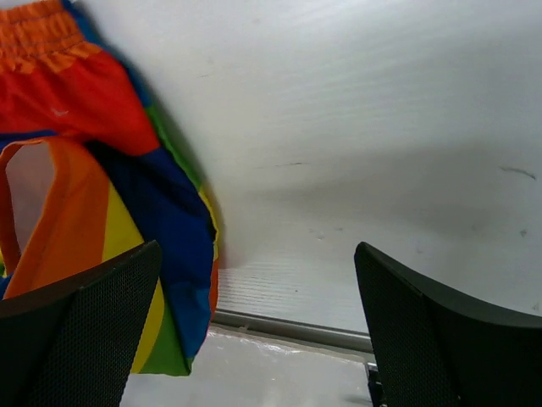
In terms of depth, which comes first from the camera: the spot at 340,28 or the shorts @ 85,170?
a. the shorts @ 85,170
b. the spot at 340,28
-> b
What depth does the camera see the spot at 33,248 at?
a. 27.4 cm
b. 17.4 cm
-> b
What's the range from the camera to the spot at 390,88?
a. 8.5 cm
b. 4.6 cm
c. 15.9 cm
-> c
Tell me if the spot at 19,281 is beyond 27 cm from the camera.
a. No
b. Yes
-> a
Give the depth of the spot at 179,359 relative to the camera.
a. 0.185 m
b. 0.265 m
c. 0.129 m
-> b
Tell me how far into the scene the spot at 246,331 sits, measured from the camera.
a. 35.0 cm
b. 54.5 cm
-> a
